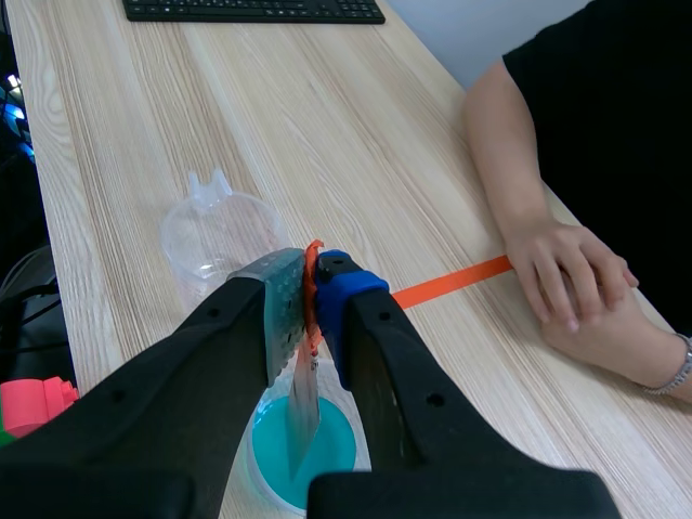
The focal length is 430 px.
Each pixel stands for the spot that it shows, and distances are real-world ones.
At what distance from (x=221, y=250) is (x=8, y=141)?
97.0 centimetres

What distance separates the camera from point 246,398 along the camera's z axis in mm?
99

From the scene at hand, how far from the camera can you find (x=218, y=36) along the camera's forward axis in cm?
60.9

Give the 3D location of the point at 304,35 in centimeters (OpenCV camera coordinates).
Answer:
(-6.4, -35.2, 66.0)

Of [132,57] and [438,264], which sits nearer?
[438,264]

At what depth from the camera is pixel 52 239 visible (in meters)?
0.387

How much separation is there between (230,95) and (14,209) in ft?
2.687

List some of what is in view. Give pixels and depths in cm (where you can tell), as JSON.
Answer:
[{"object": "red holder", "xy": [314, 260], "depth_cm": 12.7}, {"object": "sheet", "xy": [303, 417]}, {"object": "blue beaker", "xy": [334, 439]}]

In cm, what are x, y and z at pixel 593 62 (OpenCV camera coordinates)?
(30.6, -24.3, 51.0)

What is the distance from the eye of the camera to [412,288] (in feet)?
1.452

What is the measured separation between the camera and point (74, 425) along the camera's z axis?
0.191 ft

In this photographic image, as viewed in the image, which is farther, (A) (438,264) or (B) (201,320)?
(A) (438,264)

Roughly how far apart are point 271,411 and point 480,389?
199 mm

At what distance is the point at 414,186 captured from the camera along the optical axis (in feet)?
1.731

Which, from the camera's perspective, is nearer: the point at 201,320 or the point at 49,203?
the point at 201,320

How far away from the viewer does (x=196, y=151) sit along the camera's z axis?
0.483 m

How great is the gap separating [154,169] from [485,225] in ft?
1.269

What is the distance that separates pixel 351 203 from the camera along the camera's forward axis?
1.610 feet
